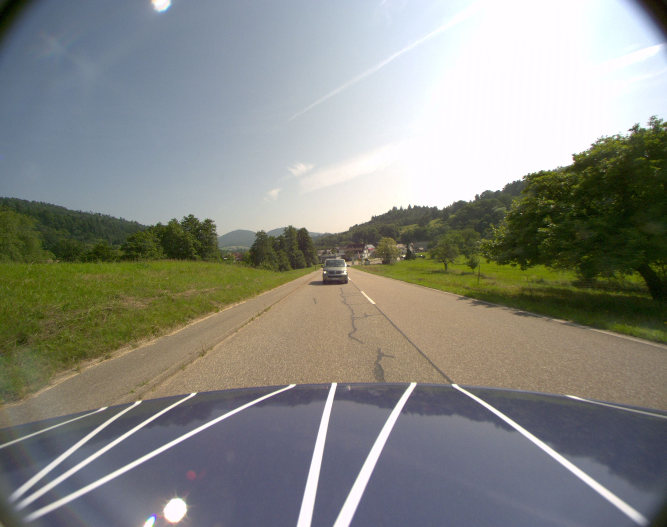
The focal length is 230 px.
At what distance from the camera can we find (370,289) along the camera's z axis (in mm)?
14211

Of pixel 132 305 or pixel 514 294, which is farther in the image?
pixel 514 294

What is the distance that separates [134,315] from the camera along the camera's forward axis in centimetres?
560

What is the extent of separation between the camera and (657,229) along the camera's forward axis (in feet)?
20.3

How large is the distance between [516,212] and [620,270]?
397 centimetres

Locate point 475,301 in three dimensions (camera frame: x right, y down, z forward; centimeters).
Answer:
(531, 135, 887)

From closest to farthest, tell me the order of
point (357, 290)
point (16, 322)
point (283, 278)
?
point (16, 322)
point (357, 290)
point (283, 278)

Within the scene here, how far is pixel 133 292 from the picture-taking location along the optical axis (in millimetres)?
6557

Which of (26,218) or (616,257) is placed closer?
(616,257)

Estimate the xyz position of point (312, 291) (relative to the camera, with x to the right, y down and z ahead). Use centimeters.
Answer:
(-133, 153, 1398)

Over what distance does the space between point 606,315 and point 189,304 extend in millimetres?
12394

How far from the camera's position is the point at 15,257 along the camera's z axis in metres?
48.3

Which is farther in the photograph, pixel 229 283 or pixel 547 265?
pixel 229 283

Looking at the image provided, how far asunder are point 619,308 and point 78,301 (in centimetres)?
1424

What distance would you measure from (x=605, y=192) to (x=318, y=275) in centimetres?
2679

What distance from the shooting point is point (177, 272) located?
10.0 metres

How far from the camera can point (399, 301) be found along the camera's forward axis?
958 centimetres

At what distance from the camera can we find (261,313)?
25.7 ft

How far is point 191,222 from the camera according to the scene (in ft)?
221

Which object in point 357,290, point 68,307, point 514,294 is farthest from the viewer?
point 357,290

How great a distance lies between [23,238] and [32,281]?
77625 mm

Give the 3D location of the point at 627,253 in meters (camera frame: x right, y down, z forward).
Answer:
(7.83, -0.34, 6.27)

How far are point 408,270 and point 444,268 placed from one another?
9.42 meters
